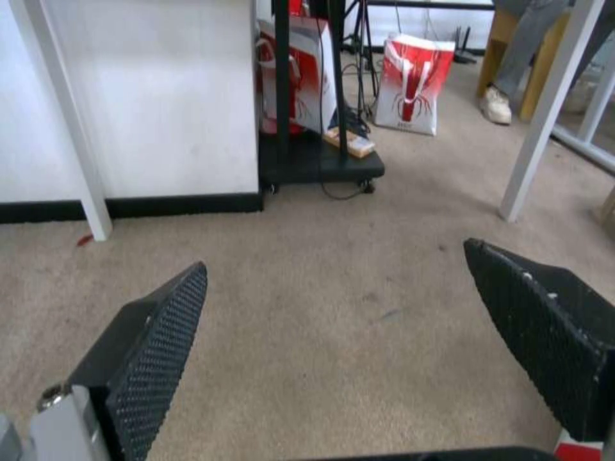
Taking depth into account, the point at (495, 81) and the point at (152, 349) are 6.6ft apart.
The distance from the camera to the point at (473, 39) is 9.1ft.
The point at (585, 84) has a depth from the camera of 6.3ft.
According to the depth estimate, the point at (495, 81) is 5.5ft from the camera.
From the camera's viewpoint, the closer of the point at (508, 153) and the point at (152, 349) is the point at (152, 349).
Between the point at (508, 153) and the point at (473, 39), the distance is 6.2ft.
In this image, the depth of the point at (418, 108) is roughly 4.6ft.
